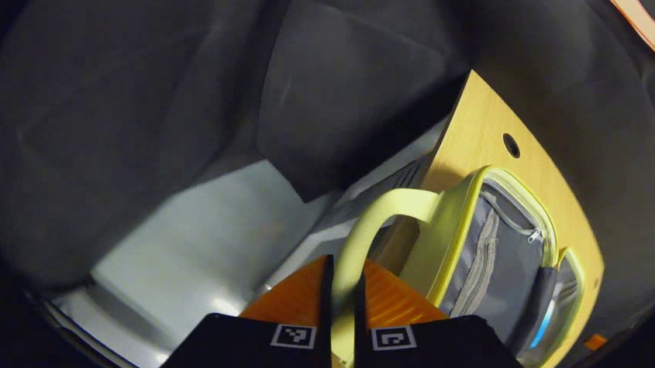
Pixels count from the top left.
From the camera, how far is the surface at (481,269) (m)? Approximately 0.196 m
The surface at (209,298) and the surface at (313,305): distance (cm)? Approximately 88.6 cm
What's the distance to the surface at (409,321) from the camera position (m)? Approximately 0.084 m
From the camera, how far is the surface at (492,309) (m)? Approximately 0.189 m
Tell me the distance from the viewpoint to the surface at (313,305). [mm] Approximately 97 mm
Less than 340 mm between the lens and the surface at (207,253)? No
